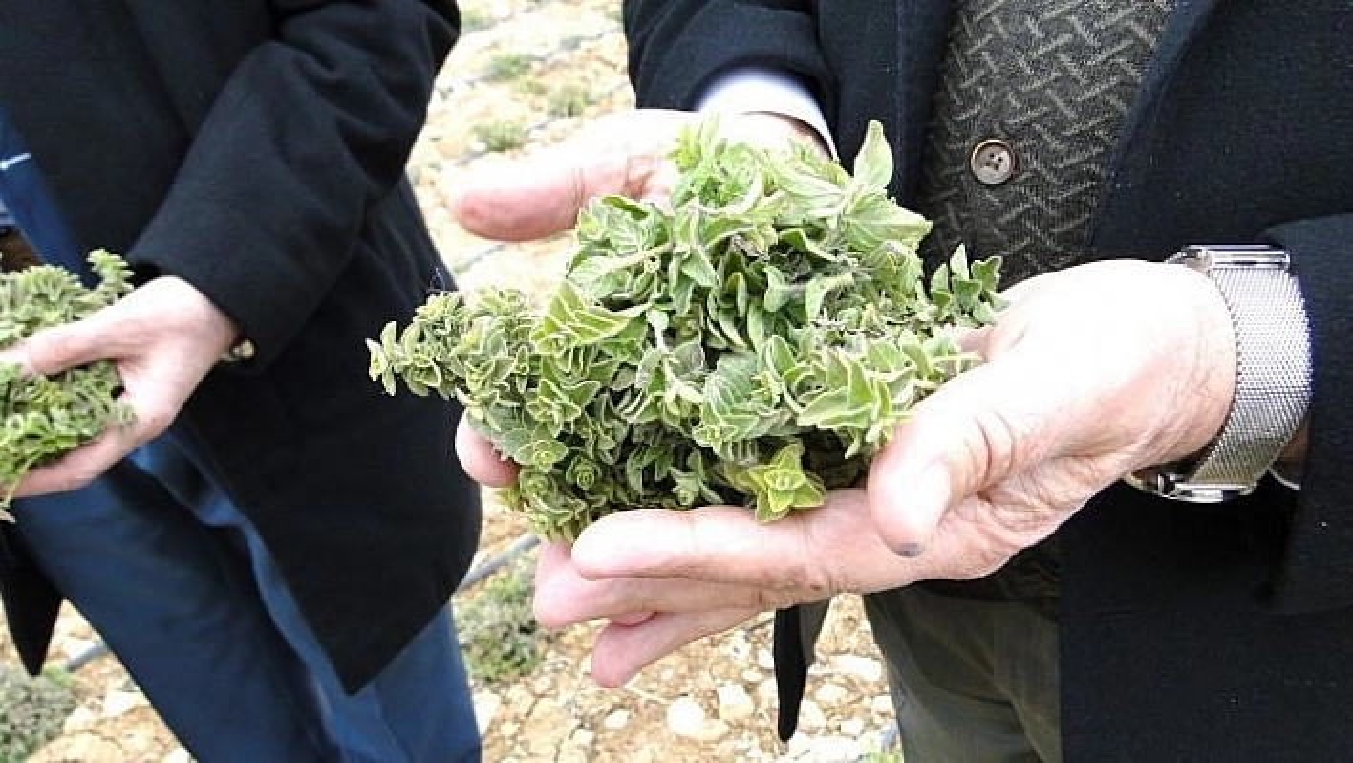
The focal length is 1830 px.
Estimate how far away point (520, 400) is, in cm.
53.6
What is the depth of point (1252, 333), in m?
0.49
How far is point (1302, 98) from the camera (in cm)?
50.0
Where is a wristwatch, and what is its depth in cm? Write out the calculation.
Location: (1256, 375)
Edges: (1218, 501), (1273, 247)
Apparent span = √((1273 − 1218)² + (501 − 247)²) = 260 px
True span ≈ 7.1 cm
Depth = focal length × true span ÷ apparent span = 1830 × 7.1 ÷ 260 = 50.0 cm
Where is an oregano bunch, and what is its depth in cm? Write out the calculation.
Location: (706, 339)
Edges: (390, 391), (998, 259)
Apparent span = √((998 − 390)² + (391 − 259)²) = 622 px
True span ≈ 17.7 cm
Depth = focal length × true span ÷ apparent span = 1830 × 17.7 ÷ 622 = 52.1 cm
